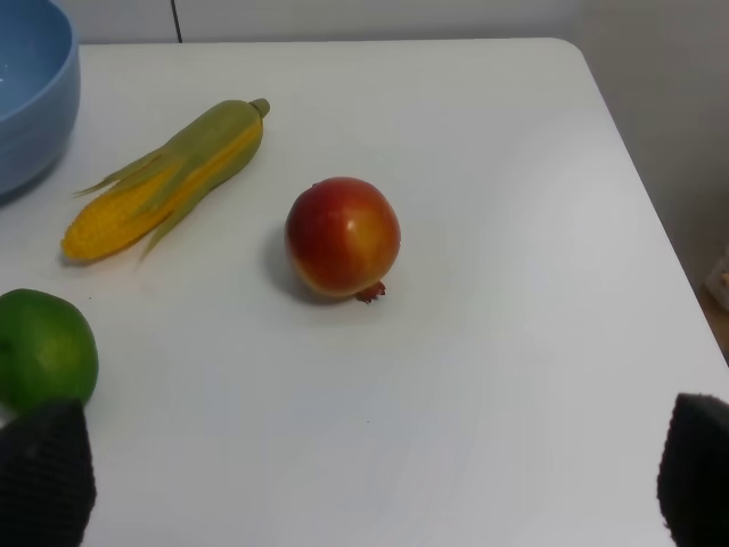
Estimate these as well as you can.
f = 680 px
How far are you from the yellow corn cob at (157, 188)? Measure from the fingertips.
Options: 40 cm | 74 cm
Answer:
40 cm
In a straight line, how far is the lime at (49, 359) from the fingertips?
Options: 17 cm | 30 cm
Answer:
30 cm
